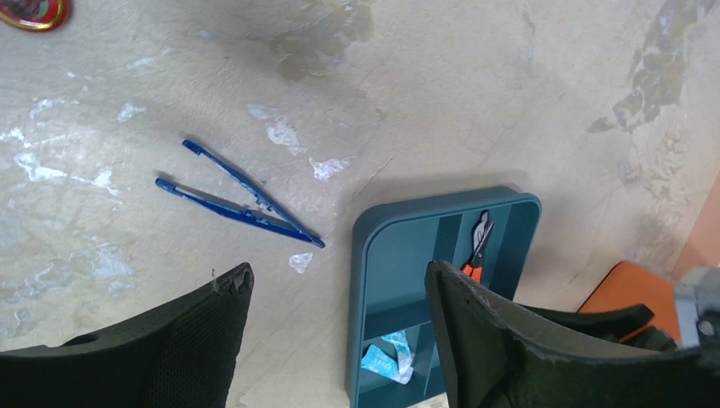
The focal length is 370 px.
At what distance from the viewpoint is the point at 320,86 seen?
202 millimetres

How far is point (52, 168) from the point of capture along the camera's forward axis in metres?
0.17

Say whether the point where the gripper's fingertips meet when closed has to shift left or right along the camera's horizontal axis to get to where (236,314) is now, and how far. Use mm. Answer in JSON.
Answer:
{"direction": "left", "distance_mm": 38}

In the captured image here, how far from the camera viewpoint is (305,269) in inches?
10.10

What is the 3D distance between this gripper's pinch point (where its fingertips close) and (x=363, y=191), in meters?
0.10

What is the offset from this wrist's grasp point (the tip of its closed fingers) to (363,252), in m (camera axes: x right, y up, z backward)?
(0.007, -0.004, -0.087)

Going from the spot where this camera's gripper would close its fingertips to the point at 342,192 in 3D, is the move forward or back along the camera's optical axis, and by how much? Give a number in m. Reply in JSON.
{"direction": "forward", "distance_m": 0.092}

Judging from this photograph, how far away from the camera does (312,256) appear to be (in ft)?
0.83

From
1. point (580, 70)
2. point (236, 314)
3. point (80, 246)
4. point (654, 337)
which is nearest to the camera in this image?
point (236, 314)

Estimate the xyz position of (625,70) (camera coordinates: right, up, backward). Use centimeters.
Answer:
(21.3, 11.2, -29.5)

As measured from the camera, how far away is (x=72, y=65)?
0.15 meters

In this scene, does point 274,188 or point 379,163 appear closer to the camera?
point 274,188

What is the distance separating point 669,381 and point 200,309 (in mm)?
100

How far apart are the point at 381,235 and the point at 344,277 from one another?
0.140ft

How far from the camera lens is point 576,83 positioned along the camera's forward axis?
28.0cm

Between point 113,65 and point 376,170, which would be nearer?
point 113,65

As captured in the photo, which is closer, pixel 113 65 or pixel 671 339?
pixel 113 65

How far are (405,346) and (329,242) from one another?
0.447ft

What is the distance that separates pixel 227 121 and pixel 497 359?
0.17m

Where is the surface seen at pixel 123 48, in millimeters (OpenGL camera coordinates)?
(-107, 70, -160)

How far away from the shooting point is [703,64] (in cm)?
33.3

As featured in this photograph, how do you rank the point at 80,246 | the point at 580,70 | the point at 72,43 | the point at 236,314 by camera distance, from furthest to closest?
1. the point at 580,70
2. the point at 80,246
3. the point at 72,43
4. the point at 236,314

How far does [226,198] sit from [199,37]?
8.5cm

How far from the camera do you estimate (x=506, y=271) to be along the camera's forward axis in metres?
0.33

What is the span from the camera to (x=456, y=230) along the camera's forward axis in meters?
0.28

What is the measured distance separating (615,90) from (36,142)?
1.279 ft

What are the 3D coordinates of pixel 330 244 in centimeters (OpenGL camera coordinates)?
(-2.4, -2.6, -25.5)
